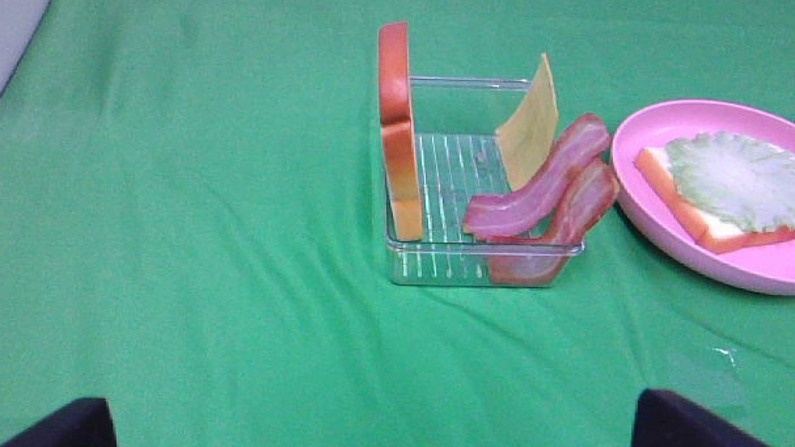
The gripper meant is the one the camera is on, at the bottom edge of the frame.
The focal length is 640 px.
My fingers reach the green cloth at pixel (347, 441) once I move 1.2 centimetres left, 15.9 centimetres down and 22.1 centimetres forward.
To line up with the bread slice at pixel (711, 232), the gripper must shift right.
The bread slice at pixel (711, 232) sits 48.3 centimetres from the camera.
